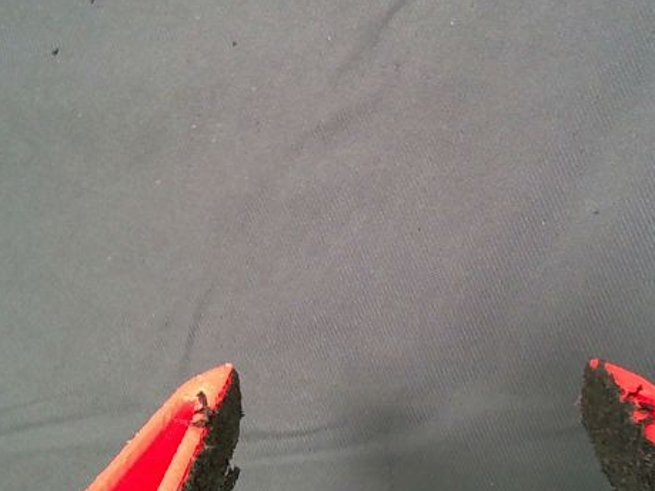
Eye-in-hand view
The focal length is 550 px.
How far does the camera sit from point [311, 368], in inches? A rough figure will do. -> 7 inches
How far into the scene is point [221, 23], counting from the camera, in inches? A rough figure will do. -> 7 inches
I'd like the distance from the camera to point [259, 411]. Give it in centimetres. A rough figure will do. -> 18 centimetres
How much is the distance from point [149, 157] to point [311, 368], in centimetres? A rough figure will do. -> 9 centimetres
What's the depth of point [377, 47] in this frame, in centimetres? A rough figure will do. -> 17 centimetres
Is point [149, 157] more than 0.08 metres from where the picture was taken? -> Yes
